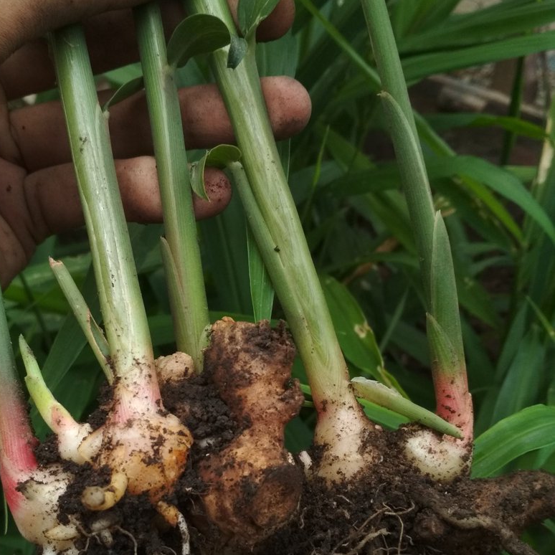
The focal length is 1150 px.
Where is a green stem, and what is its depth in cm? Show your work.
Position in the image: (104, 216)
Opposite edges: (65, 27), (140, 396)
Apparent span = √((140 - 65)² + (396 - 27)²) = 377 px
Actual span ≈ 10.1 cm
Depth = focal length × actual span / apparent span = 1150 × 10.1 / 377 = 30.8 cm
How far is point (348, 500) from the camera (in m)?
0.306
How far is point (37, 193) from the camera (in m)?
0.392
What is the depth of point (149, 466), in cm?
29.0
